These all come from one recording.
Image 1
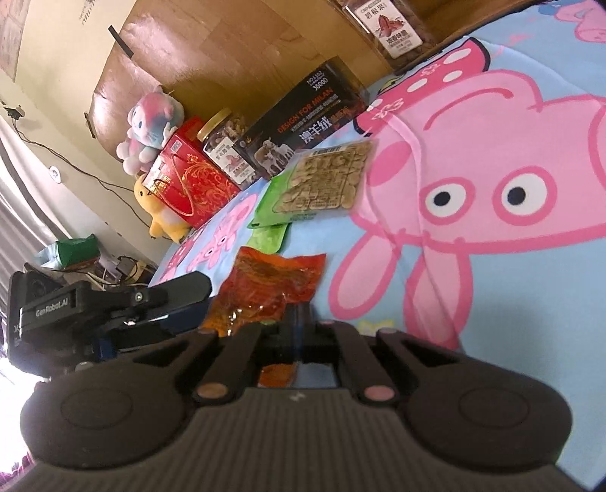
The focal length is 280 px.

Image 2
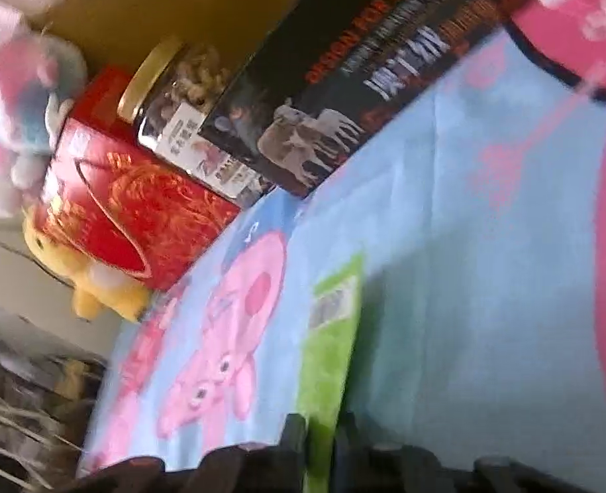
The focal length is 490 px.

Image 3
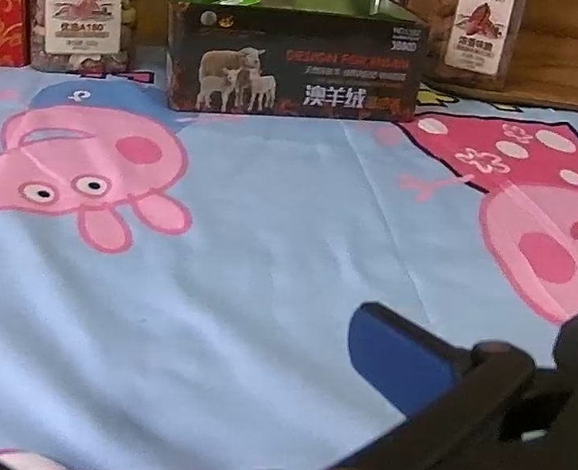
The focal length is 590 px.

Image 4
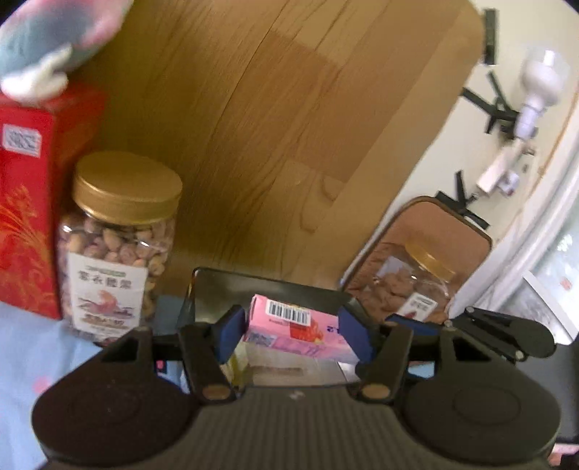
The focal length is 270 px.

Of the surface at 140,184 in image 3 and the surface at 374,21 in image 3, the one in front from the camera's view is the surface at 140,184 in image 3.
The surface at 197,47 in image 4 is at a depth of 0.191m.
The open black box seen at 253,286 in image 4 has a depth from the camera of 0.262m.
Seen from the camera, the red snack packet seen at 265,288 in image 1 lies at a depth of 0.164m.
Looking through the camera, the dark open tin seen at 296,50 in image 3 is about 0.421m away.
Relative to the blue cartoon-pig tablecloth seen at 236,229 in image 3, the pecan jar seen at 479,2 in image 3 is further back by 0.205m.
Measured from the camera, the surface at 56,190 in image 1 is 0.755m away.
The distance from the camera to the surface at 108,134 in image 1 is 0.697m.
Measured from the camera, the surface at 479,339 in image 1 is 0.082m away.
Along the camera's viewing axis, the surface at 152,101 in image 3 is 0.434m out.
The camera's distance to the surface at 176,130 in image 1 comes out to 0.518m.
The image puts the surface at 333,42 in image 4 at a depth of 0.216m.
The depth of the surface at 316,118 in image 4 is 0.271m.
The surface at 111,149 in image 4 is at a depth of 0.221m.
